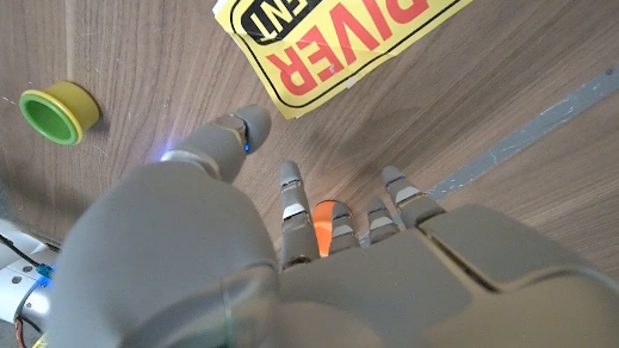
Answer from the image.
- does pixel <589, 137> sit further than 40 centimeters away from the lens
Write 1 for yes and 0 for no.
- 0
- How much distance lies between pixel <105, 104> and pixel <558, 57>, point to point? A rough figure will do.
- roughly 39 centimeters
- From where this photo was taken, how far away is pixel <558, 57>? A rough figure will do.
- 19 centimeters from the camera.
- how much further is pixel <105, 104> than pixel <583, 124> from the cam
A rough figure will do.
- It's 7 centimeters farther away.
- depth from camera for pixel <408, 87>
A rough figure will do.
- Somewhere near 21 centimeters.
